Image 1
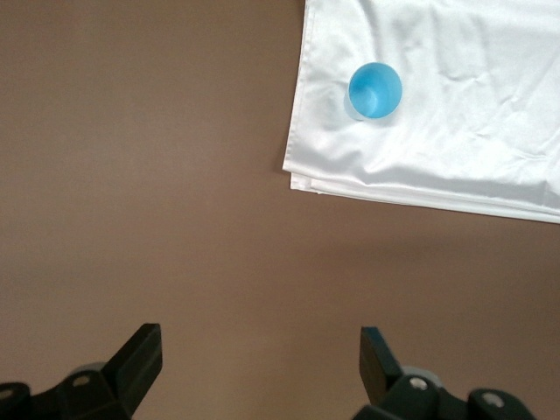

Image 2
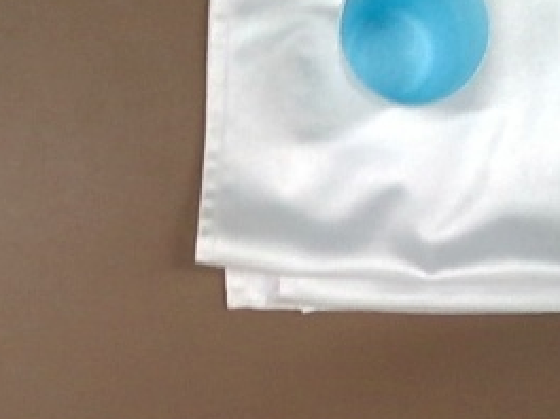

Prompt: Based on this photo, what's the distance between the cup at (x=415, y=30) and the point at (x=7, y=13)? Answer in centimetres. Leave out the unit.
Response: 24.0

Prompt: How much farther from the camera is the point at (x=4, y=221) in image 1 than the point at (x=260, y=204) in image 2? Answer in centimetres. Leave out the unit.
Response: 7.4

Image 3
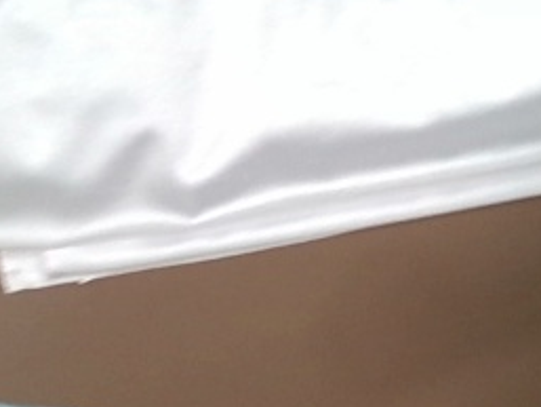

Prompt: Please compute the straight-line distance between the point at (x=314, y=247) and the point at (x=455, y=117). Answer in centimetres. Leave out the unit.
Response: 10.9

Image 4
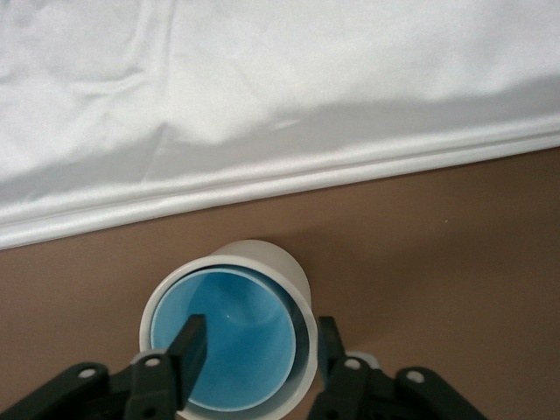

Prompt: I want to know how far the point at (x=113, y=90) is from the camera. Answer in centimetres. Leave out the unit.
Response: 25.1

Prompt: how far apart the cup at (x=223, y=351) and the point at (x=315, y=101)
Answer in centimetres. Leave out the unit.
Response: 18.0

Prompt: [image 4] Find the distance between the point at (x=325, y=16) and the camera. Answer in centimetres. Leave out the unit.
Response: 23.5

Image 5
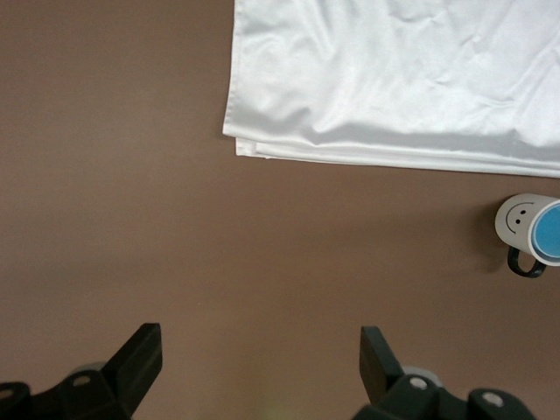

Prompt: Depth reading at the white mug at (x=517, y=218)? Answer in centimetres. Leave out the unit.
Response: 49.0

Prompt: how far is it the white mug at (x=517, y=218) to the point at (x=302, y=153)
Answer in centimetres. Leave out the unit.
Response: 32.8

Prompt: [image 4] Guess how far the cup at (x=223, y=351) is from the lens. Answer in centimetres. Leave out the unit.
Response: 21.7

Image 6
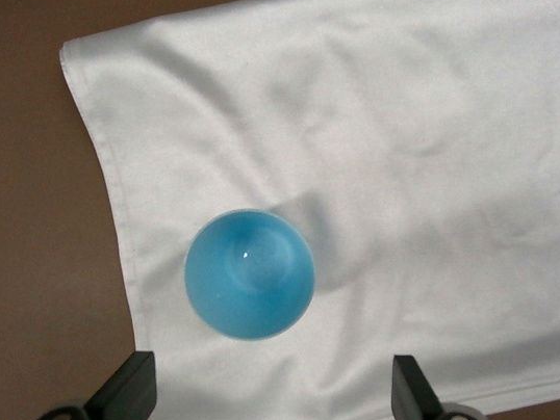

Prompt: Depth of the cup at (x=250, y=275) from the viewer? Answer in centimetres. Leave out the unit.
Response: 23.0

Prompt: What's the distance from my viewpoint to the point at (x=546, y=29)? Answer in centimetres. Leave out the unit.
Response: 31.0

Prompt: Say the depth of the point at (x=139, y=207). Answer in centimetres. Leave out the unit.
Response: 31.9

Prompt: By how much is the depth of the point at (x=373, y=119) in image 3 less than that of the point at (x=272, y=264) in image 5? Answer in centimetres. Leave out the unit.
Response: 8.6

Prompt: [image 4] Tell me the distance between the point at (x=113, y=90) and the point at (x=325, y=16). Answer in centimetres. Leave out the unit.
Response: 16.4

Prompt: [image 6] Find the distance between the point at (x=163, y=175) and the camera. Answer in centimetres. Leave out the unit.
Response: 31.7

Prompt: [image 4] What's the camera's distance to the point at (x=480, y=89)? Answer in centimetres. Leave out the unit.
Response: 22.9

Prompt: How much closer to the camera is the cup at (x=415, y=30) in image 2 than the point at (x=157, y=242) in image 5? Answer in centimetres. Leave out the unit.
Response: 7.2

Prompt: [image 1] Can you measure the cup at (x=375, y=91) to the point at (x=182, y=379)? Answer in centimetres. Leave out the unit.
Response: 58.7

